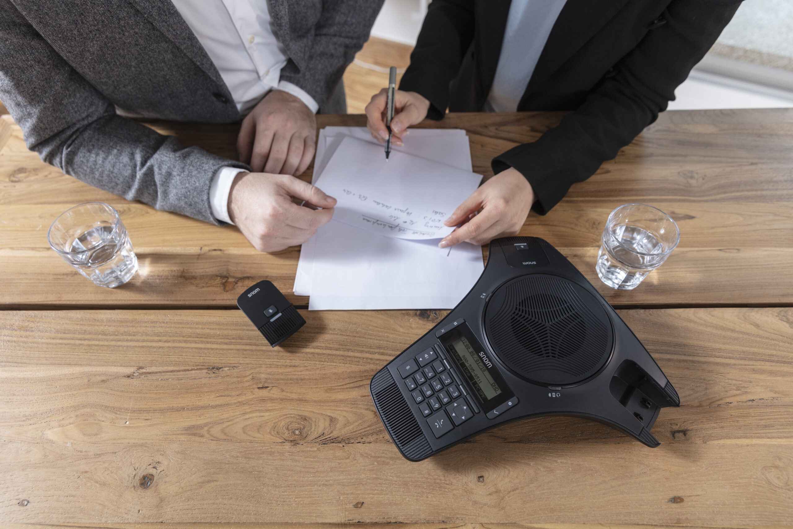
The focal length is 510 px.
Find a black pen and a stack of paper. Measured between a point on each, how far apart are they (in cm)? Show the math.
Black pen: at (390, 108), depth ~ 65.0 cm
Stack of paper: at (389, 223), depth ~ 61.7 cm
Gap in the image plane ~ 14.9 cm
Depth gap = 65.0 - 61.7 = 3.3 cm
Straight-line distance = sqrt(gap in the image plane**2 + depth gap**2) = sqrt(14.9**2 + 3.3**2) = 15.3 cm
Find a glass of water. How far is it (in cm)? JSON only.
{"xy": [94, 243], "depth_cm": 59.3}
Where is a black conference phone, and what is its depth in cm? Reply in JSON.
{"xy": [519, 359], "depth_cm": 48.4}
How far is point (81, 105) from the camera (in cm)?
62.2
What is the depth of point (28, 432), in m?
0.484
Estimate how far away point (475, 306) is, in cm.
51.3
